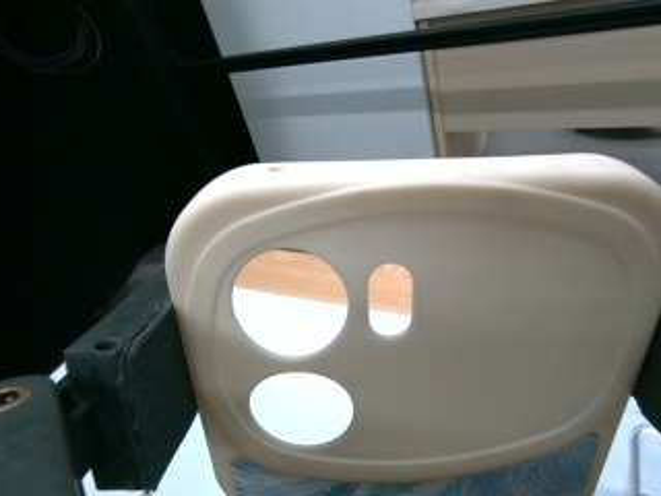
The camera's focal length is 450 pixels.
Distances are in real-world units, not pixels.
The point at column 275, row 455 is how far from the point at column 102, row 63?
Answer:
Best guess: 156.2 centimetres.
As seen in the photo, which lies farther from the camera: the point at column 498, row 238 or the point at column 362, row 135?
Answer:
The point at column 362, row 135 is deeper.
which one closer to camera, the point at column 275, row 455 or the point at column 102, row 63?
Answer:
The point at column 275, row 455 is closer to the camera.
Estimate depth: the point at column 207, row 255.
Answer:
Roughly 7.3 centimetres from the viewpoint.
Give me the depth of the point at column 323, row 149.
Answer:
The point at column 323, row 149 sits about 172.1 centimetres away.
